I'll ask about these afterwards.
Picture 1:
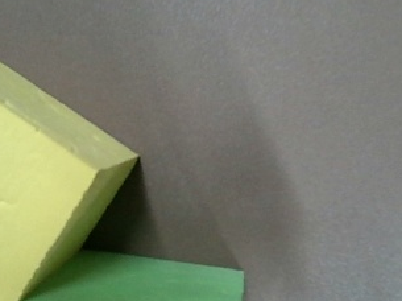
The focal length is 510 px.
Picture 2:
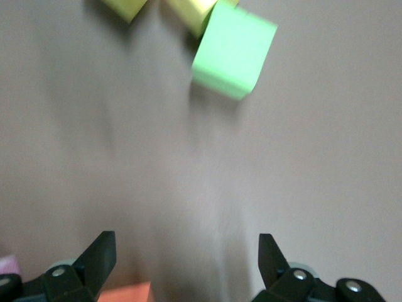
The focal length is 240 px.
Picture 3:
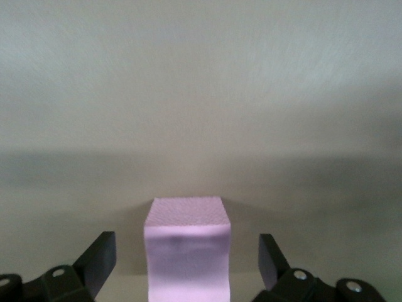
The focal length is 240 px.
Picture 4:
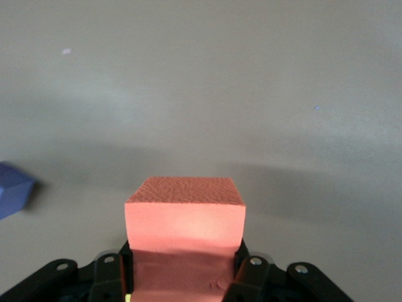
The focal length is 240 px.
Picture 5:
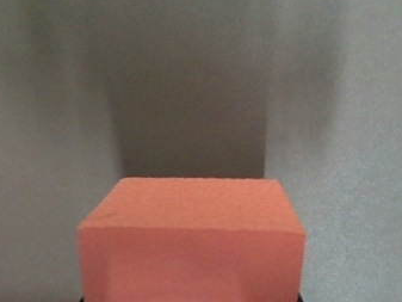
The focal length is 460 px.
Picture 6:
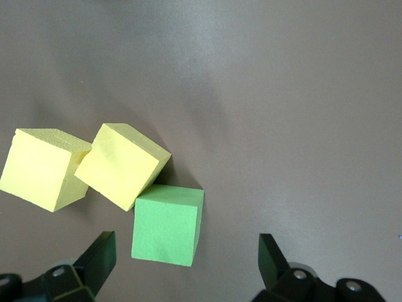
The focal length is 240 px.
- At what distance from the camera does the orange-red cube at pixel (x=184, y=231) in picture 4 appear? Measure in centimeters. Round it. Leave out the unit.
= 12
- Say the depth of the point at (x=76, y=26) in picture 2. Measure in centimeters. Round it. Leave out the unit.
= 26
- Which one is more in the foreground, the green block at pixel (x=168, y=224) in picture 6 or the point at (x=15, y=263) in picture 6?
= green block at pixel (x=168, y=224) in picture 6
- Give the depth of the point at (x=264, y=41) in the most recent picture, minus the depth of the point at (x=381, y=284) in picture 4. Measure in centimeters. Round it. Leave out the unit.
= -9
